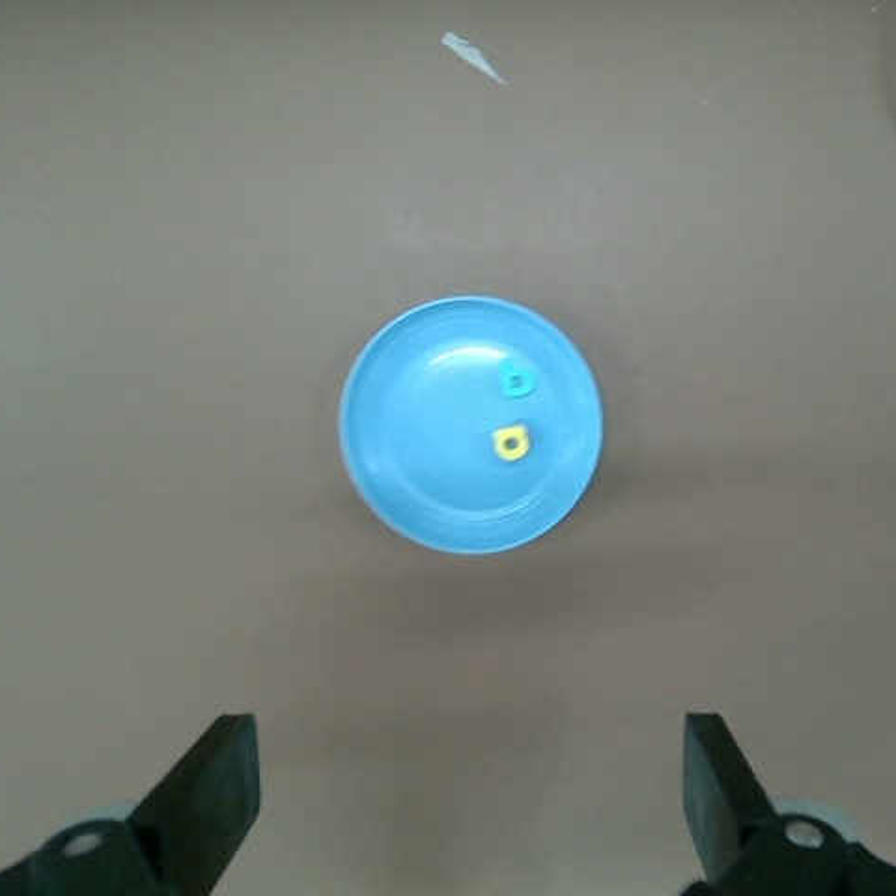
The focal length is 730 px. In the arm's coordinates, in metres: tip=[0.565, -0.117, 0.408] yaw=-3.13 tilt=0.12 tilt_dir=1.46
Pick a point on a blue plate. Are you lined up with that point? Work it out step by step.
Blue plate: at (469, 409)
Going straight down, the gripper lands at: (512, 430)
Error right in the image ≈ -0.033 m
Error up in the image ≈ 0.015 m
Image right, in the arm's axes = (cos(yaw), sin(yaw)) = (cos(-3.13), sin(-3.13)) = (-1.000, -0.012)
Image up, in the arm's axes = (-sin(yaw), cos(yaw)) = (0.012, -1.000)
Move = error right · image right + error up · image up = -0.033 · (-1.000, -0.012) + 0.015 · (0.012, -1.000) = (0.033, -0.015) m
Target = tip + move = (0.565, -0.117) + (0.033, -0.015) = (0.598, -0.132) m
Length of the move = √(0.033² + (-0.015)²) = 0.036 m
Lined up (within 0.02 m)? 0.036 ≥ 0.02, so no
